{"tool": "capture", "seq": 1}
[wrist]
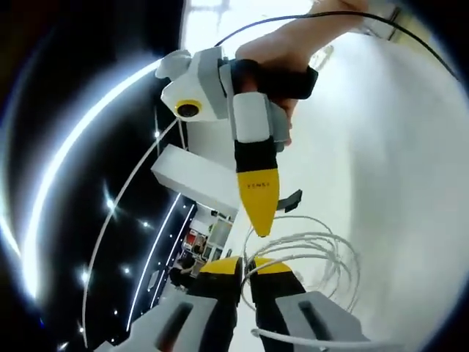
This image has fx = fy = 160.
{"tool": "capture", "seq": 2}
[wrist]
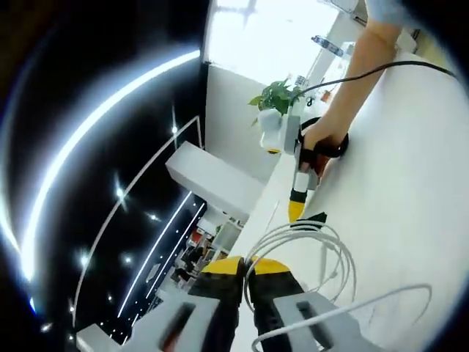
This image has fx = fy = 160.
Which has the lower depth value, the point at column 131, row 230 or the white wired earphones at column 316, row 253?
The white wired earphones at column 316, row 253

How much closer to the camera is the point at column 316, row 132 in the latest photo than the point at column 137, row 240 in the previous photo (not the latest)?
3.01 m

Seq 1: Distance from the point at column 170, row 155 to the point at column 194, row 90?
3.14 m

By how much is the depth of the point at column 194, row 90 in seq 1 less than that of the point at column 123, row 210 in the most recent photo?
2.33 m

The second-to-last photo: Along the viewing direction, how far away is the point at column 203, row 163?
2.93 m

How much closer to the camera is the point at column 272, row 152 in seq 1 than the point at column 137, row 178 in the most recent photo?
2.16 m

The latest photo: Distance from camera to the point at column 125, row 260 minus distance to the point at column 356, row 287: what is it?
2.81 m

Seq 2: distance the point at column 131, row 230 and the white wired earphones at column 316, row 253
3.97 m

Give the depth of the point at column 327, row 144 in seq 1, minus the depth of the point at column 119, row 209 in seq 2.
-2.10 m

